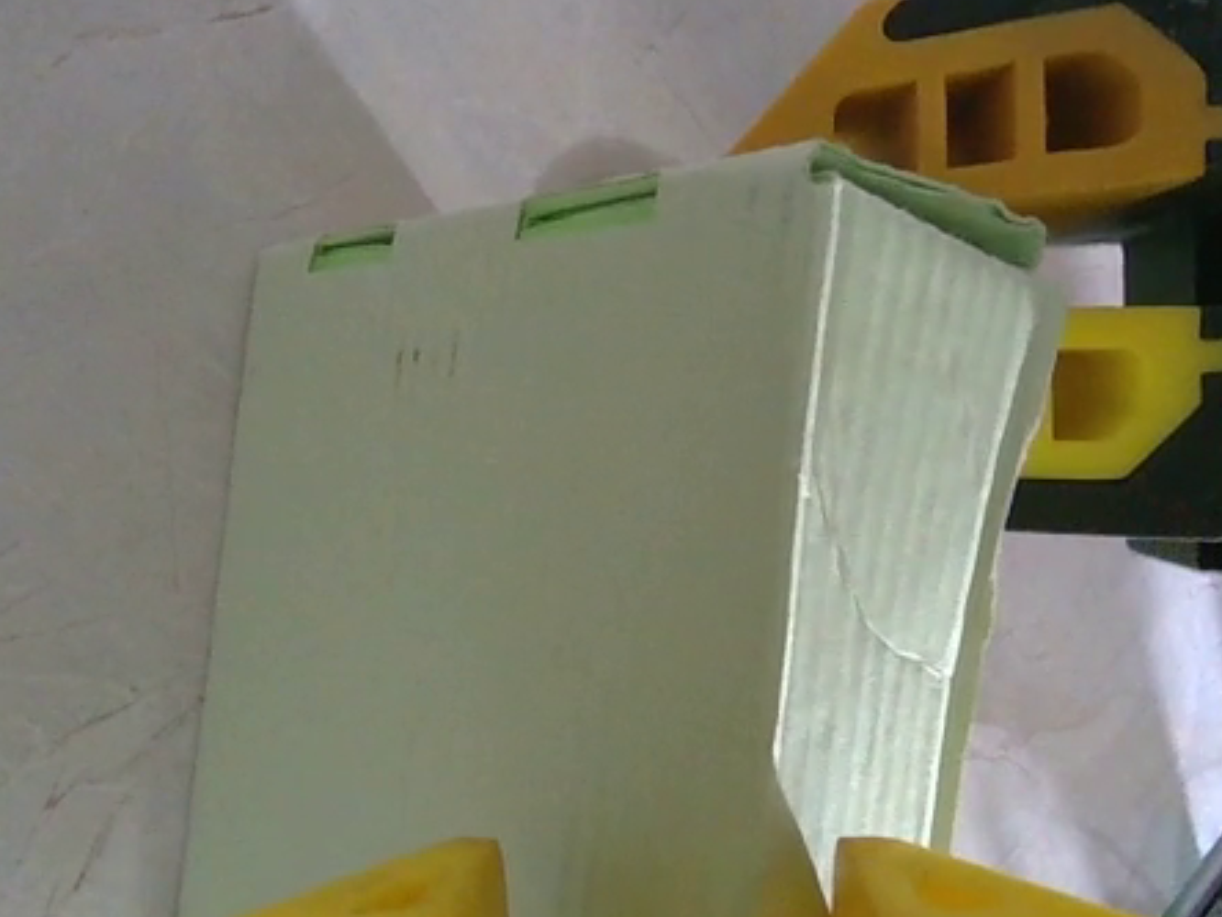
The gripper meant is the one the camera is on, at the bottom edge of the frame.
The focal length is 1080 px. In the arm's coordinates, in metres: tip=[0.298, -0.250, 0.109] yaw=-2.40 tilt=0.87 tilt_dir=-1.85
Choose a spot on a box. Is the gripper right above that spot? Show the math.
Box: at (628, 472)
Going straight down, the gripper lands at: (667, 897)
Gap right in the image ~ 0.001 m
Gap up in the image ~ 0.037 m
Image right, in the arm's axes = (cos(yaw), sin(yaw)) = (cos(-2.40), sin(-2.40)) = (-0.737, -0.675)
Image up, in the arm's axes = (-sin(yaw), cos(yaw)) = (0.675, -0.737)
Move = gap right * image right + gap up * image up = 0.001 * (-0.737, -0.675) + 0.037 * (0.675, -0.737) = (0.024, -0.028) m
New position = tip + move = (0.298, -0.250) + (0.024, -0.028) = (0.322, -0.278) m
Distance to move = sqrt(0.024**2 + (-0.028)**2) = 0.037 m
Lined up (within 0.02 m)? 0.037 >= 0.02, so no
